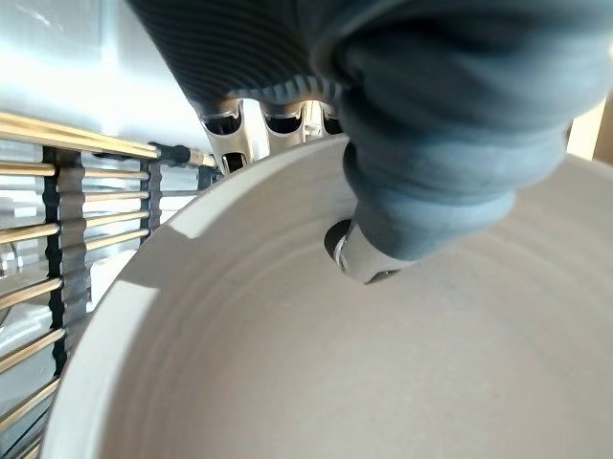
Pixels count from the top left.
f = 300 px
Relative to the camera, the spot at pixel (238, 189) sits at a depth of 10.2 centimetres.
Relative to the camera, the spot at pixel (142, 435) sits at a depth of 8.5 centimetres.
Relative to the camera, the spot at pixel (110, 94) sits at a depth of 17.4 centimetres.
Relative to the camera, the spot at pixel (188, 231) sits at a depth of 9.7 centimetres.
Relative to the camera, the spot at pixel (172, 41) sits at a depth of 7.1 centimetres.
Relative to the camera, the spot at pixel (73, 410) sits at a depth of 7.3 centimetres.
